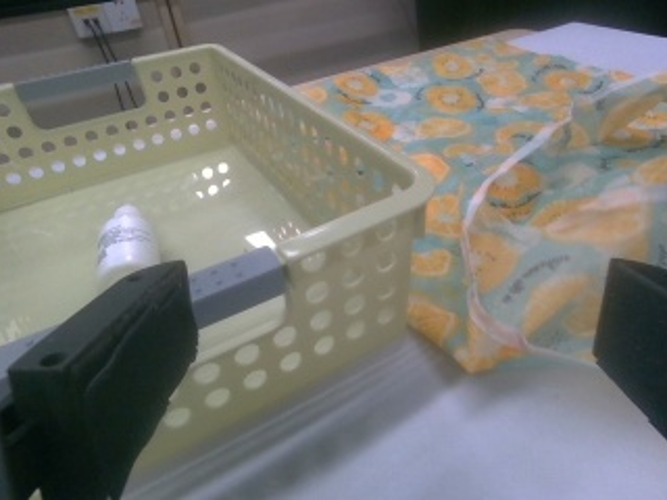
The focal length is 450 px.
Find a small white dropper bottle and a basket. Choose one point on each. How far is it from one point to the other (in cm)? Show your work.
Small white dropper bottle: at (128, 242), depth ≈ 23.4 cm
Basket: at (244, 171), depth ≈ 34.8 cm
Gap in the image plane ≈ 6.6 cm
Depth gap = 34.8 - 23.4 = 11.4 cm
Distance = √(gap in the image plane² + depth gap²) = √(6.6² + 11.4²) = 13.2 cm
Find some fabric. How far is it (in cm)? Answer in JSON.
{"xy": [557, 142], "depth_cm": 30.3}
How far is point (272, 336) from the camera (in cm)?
16.1
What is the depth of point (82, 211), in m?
0.322
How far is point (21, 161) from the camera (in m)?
0.325
